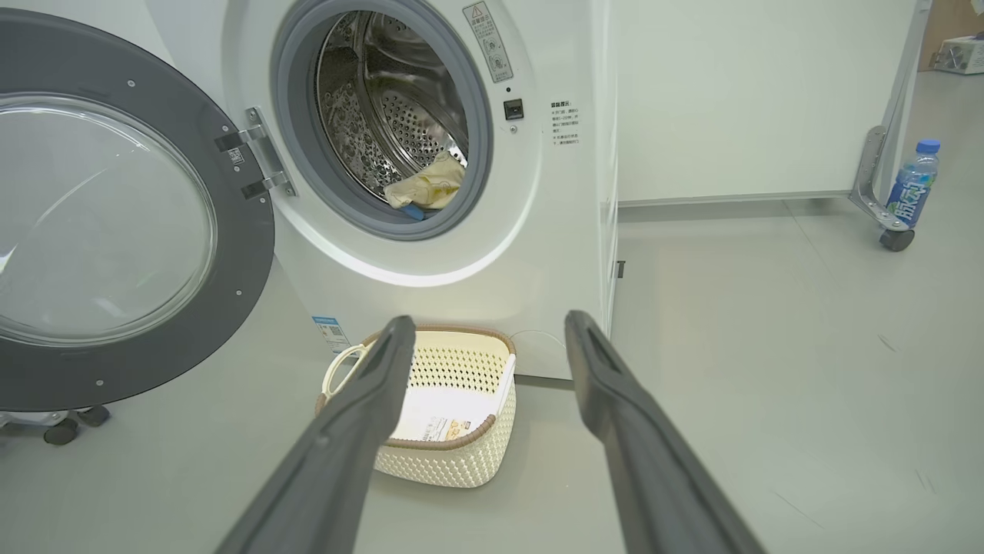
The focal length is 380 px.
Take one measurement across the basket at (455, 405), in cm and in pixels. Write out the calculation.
Physical size ≈ 24.0 cm
Edges: (431, 484), (480, 329)
Size in pixels = sqrt((480 - 431)^2 + (484 - 329)^2) = 163 px
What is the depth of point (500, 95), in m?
0.445
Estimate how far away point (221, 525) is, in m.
0.568
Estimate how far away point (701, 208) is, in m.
1.130
